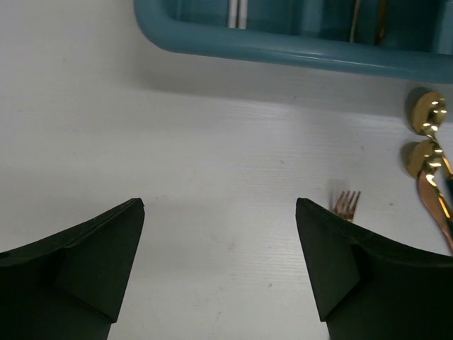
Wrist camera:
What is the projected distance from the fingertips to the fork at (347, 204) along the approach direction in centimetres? 8.4 cm
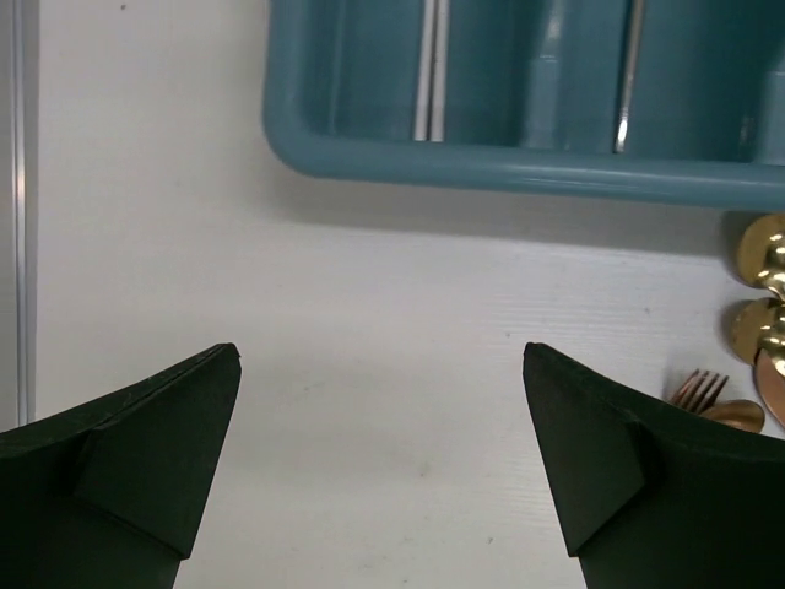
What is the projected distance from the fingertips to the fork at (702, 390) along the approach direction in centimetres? 6.4 cm
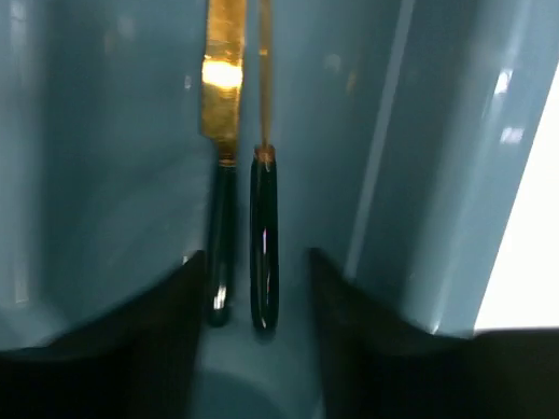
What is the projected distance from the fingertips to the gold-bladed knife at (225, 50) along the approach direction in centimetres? 8.4 cm
